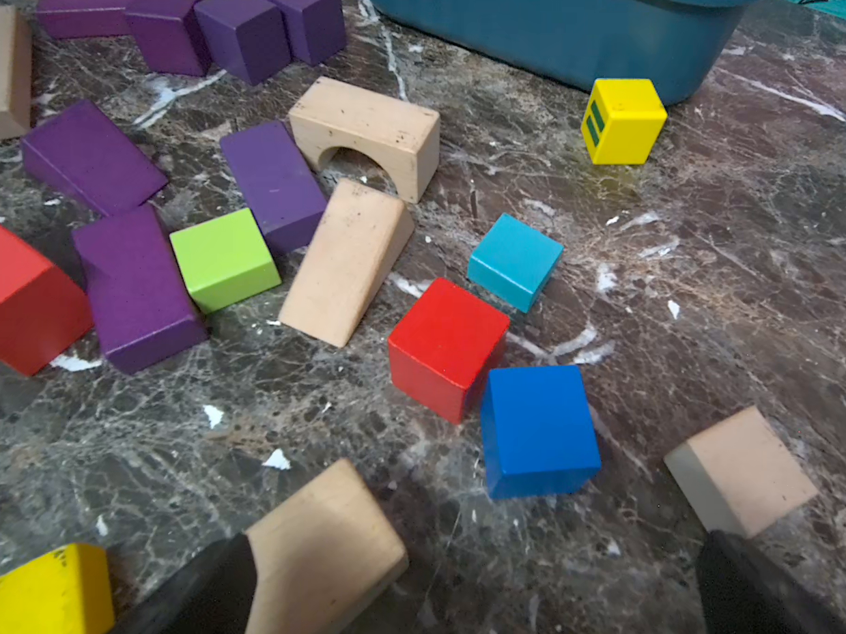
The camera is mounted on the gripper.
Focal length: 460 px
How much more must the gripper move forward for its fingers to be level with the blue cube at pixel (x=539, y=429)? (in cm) 4.1 centimetres
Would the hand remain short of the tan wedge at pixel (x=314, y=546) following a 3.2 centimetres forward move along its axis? nope
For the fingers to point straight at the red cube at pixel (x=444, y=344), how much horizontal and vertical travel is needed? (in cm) left by 0.9 centimetres; up by 1.2 centimetres
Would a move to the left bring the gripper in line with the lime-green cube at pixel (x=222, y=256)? yep
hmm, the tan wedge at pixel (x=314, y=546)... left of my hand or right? left
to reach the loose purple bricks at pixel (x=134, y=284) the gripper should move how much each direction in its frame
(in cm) left by 12.1 centimetres; up by 2.0 centimetres; forward by 8.6 centimetres
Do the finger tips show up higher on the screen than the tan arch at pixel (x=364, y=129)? nope
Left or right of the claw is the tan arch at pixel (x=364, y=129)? left
